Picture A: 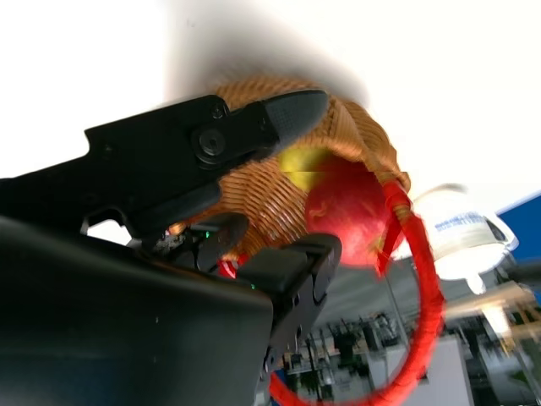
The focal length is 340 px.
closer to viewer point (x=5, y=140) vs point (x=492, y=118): point (x=5, y=140)
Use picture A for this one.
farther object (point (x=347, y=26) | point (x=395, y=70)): point (x=395, y=70)
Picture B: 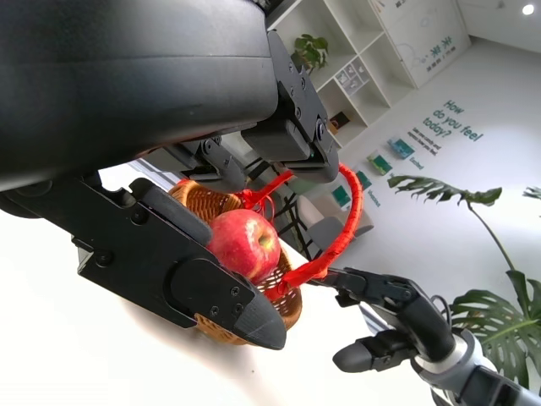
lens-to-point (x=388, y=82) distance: 387.2 cm
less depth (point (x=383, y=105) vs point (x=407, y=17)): point (x=407, y=17)
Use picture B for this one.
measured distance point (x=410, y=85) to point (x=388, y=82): 25.9 cm
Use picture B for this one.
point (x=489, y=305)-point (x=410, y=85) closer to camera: point (x=489, y=305)
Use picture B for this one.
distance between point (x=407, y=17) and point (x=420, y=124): 106.8 cm
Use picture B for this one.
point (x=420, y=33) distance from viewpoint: 342.6 cm
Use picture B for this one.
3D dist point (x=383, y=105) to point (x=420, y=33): 80.8 cm
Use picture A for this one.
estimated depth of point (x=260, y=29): 21.9 cm
